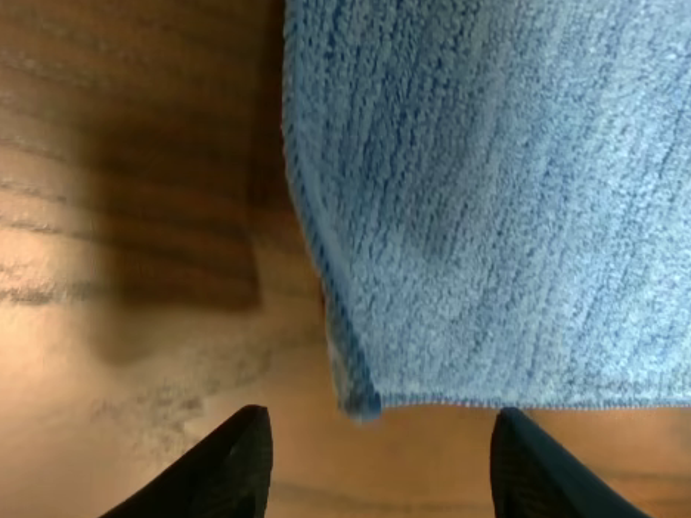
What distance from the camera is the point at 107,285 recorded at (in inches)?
4.17

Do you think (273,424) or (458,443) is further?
(458,443)

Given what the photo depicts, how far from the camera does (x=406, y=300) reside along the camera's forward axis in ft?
0.42

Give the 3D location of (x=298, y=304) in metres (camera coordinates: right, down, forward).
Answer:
(-0.011, 0.011, 0.122)

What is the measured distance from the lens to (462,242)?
0.13m

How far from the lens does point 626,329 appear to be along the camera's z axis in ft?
0.52

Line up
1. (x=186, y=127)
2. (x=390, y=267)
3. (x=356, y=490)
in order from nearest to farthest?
(x=186, y=127) < (x=390, y=267) < (x=356, y=490)

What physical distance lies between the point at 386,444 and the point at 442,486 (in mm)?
33

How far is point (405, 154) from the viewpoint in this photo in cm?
11.4

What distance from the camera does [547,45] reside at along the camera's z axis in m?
0.12

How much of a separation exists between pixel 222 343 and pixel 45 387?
0.04 meters

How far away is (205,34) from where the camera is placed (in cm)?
9.6

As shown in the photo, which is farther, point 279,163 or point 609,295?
point 609,295

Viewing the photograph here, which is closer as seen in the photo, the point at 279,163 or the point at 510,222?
the point at 279,163

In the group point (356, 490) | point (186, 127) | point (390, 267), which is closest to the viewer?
point (186, 127)

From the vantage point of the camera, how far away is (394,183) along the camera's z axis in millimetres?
116

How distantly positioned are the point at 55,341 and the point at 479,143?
0.352ft

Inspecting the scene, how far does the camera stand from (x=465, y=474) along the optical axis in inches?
6.44

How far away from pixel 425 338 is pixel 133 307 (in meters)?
0.07

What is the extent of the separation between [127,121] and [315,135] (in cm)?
3.7

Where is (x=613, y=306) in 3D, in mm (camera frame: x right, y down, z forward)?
(89, 16, 154)

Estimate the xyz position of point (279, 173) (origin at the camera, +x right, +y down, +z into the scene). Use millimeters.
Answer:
(-15, -19, 110)
